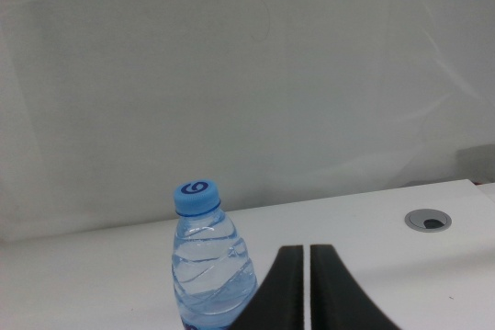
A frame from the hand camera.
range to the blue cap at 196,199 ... 28 cm.
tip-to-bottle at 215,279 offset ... Left 6 cm; down 10 cm; forward 14 cm.
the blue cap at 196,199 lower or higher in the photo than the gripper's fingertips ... Higher.
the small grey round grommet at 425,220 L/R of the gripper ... Right.
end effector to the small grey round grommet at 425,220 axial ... 38 cm.
